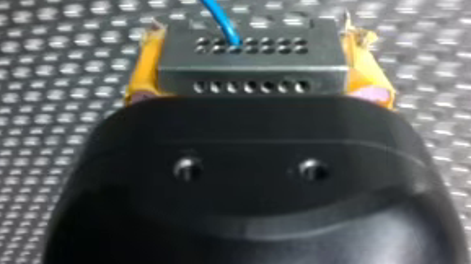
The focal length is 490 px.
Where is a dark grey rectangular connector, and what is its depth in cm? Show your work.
Pixel: (287, 61)
Edge pixels: (160, 58), (344, 56)
Apparent size = √((344 - 160)² + (58 - 56)²) = 184 px
Real size ≈ 4.6 cm
Depth = focal length × real size / apparent size = 490 × 4.6 / 184 = 12.2 cm
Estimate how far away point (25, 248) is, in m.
0.467
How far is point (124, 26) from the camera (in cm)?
30.8
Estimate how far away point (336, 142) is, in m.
0.081
